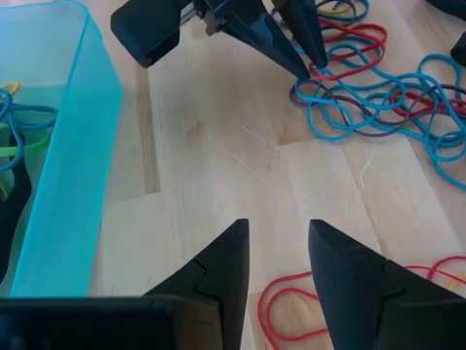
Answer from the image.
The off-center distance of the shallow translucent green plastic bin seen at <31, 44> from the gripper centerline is 17.4 centimeters left.
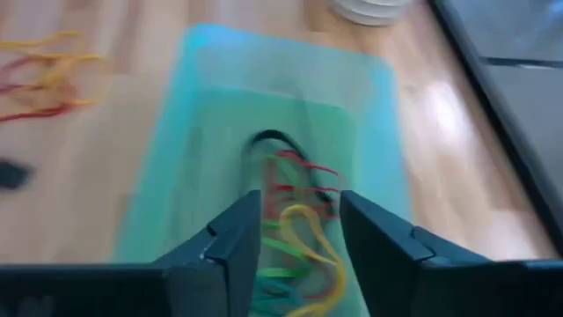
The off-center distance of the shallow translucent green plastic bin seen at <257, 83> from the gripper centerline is 3.5 centimeters left.
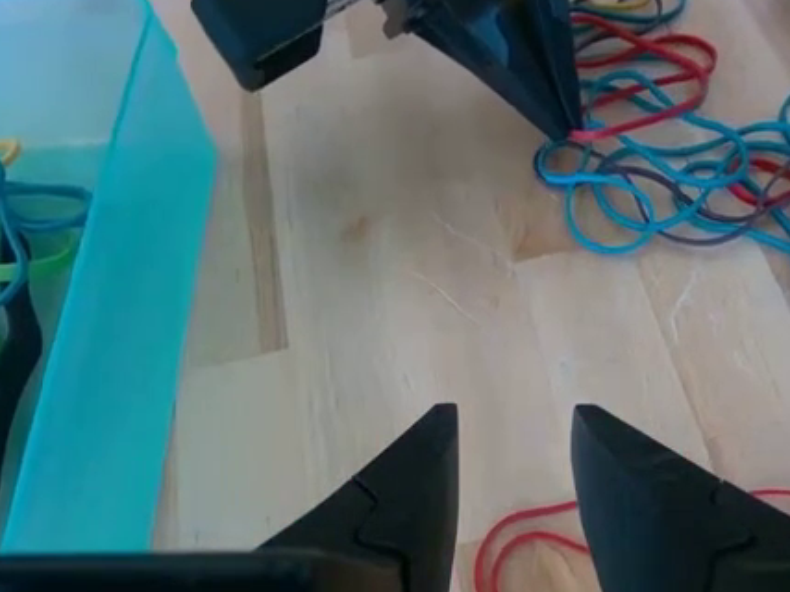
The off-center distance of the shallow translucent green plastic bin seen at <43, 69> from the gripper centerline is 17.4 centimeters left.
